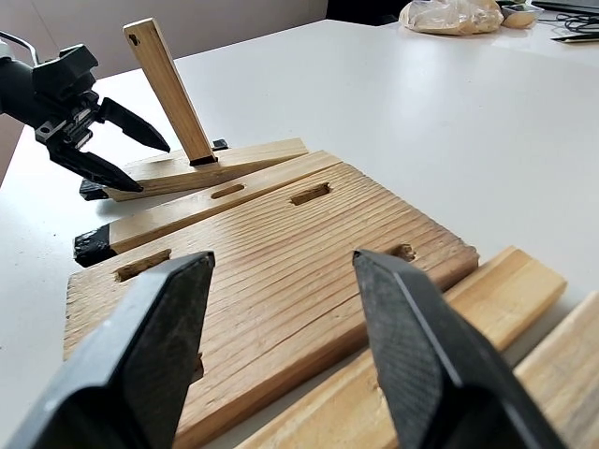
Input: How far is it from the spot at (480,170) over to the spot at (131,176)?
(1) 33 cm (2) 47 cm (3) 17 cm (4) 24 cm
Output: (1)
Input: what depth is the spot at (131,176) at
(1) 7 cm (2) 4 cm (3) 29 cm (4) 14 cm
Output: (3)
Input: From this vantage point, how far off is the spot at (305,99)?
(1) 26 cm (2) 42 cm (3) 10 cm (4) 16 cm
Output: (2)
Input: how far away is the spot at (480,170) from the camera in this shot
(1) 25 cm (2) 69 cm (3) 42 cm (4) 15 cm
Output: (1)
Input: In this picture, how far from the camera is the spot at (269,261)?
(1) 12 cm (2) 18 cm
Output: (2)
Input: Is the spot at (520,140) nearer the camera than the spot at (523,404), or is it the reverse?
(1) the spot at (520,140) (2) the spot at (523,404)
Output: (2)
